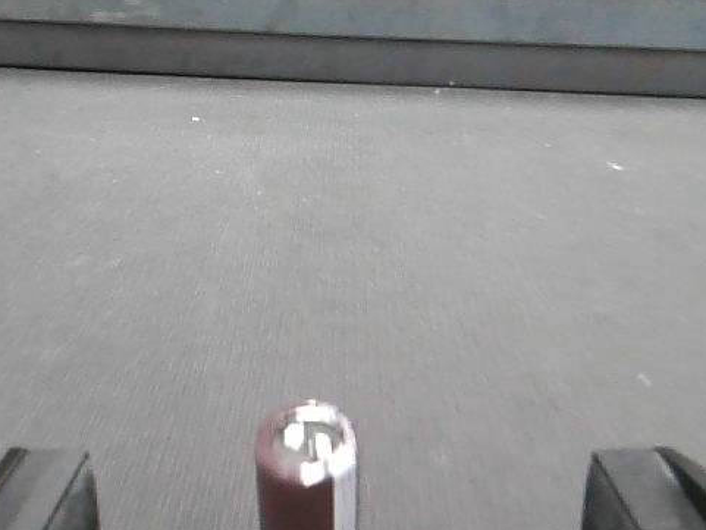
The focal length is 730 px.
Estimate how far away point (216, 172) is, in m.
0.49
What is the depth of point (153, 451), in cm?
25.9
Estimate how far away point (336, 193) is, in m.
0.47
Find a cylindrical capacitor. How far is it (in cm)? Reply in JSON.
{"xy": [304, 445], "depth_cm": 21.9}
